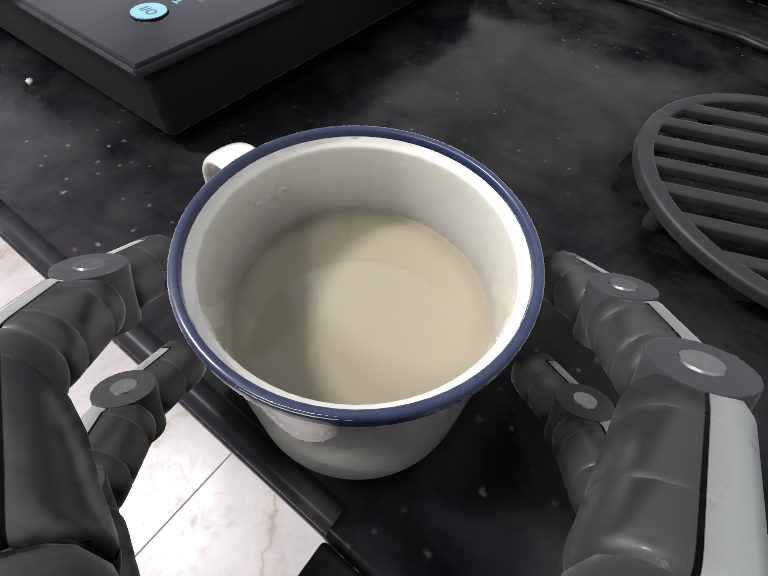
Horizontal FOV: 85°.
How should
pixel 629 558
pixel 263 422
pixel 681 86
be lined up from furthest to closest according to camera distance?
1. pixel 681 86
2. pixel 263 422
3. pixel 629 558

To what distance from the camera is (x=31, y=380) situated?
6.2 cm

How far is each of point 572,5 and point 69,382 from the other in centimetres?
45.3

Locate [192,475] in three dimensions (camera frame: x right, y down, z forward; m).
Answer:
(-0.397, 0.388, 0.869)

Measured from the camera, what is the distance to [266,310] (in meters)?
0.125

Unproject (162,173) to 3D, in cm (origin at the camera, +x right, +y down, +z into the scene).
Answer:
(-11.8, -6.1, 22.4)

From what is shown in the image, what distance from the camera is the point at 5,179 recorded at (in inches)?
8.50

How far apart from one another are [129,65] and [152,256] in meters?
0.131

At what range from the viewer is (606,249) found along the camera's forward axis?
210 mm

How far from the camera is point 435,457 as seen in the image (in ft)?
0.492

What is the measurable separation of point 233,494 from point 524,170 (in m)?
0.873

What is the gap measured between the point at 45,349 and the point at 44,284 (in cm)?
2.5

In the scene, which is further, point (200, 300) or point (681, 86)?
point (681, 86)

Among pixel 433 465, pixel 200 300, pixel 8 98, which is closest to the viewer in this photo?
pixel 200 300

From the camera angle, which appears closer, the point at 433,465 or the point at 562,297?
the point at 562,297

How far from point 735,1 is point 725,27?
86 mm

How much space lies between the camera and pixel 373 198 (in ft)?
0.472

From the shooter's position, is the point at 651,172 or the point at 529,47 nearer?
the point at 651,172

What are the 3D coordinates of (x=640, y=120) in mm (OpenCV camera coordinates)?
(168, -110, 275)

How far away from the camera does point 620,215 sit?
22.4 cm

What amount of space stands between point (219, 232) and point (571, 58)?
0.317 m

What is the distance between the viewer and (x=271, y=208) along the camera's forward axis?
0.131m

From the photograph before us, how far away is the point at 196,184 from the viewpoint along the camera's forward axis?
0.724ft
